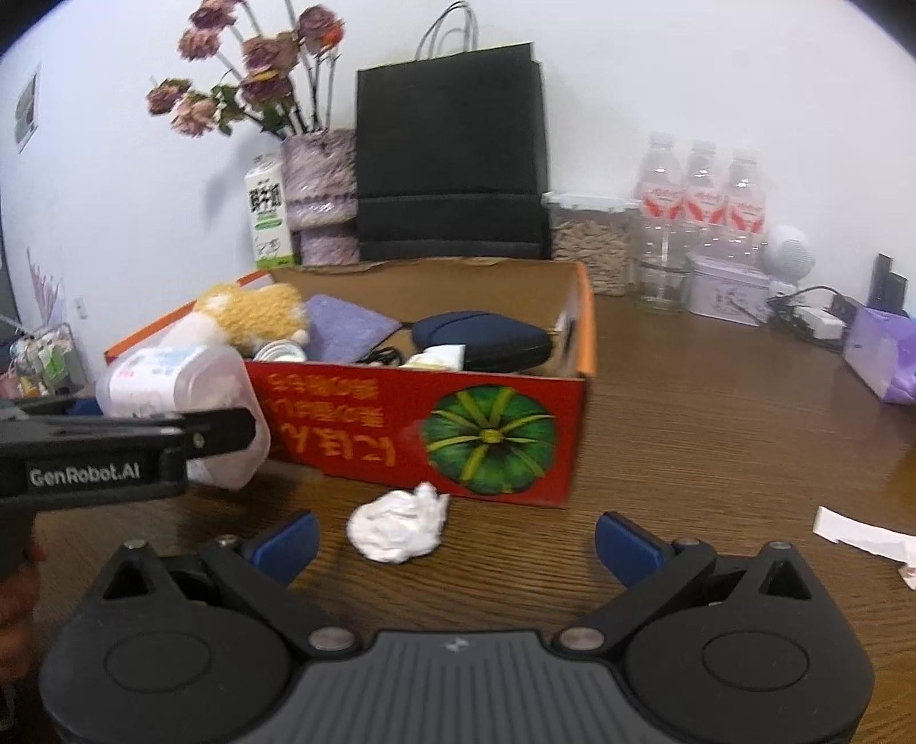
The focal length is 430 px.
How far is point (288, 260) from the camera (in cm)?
64.2
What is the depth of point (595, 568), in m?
0.168
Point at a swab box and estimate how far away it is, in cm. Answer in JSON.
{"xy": [178, 395], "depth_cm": 14.5}
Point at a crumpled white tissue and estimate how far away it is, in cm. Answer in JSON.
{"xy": [398, 524], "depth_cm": 17.3}
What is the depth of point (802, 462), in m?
0.210
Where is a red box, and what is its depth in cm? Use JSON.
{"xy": [413, 435], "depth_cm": 19.3}
